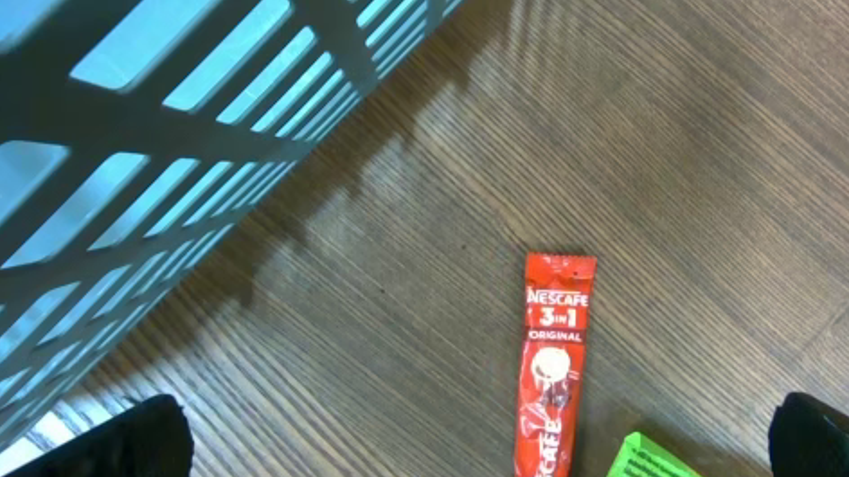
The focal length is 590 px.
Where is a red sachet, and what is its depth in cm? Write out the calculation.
Location: (560, 274)
Opposite edges: (518, 397), (577, 402)
Size in the image = sqrt((577 - 518)^2 + (402 - 397)^2) = 59 px
Actual size: about 2.9 cm
Depth = focal length * actual size / size in the image = 590 * 2.9 / 59 = 29.0 cm
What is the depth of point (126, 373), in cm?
28.4
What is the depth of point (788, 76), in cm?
29.7
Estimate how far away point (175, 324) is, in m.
0.285
